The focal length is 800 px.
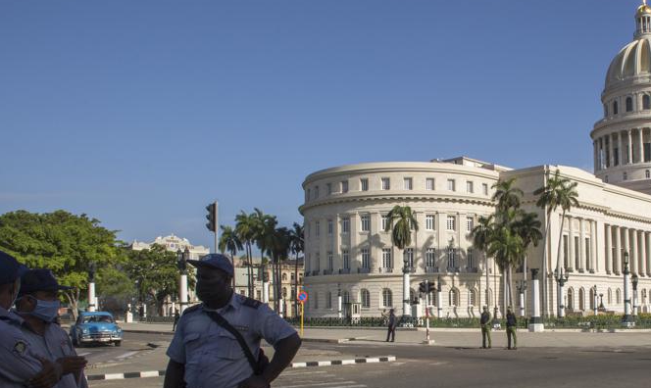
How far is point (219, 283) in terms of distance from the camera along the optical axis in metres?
5.27

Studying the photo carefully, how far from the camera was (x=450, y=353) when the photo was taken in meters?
29.6

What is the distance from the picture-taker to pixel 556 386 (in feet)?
53.0

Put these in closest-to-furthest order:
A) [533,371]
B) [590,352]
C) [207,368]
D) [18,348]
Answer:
[18,348], [207,368], [533,371], [590,352]

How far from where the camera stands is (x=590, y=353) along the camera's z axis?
95.4 feet

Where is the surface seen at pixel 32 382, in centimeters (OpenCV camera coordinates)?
(-153, 99, 425)

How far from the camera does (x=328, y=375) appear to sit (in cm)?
1933

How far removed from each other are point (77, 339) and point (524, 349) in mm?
18570

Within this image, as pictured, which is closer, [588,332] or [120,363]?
[120,363]

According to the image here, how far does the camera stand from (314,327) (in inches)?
2369

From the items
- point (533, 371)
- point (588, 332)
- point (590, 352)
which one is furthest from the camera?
point (588, 332)

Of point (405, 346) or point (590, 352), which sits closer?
point (590, 352)

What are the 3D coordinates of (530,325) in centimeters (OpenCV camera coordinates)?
(1355, 871, 5208)

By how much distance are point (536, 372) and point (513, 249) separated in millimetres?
50302

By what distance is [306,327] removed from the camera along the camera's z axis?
2359 inches

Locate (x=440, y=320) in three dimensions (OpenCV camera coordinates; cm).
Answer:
(834, 919, 5738)

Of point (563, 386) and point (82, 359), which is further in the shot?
point (563, 386)

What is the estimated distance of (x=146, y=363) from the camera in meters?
23.9

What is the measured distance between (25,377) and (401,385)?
520 inches

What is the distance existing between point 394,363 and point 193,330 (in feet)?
61.5

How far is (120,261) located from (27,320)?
70804mm

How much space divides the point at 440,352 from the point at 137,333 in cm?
2856

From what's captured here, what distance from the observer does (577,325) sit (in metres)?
54.2
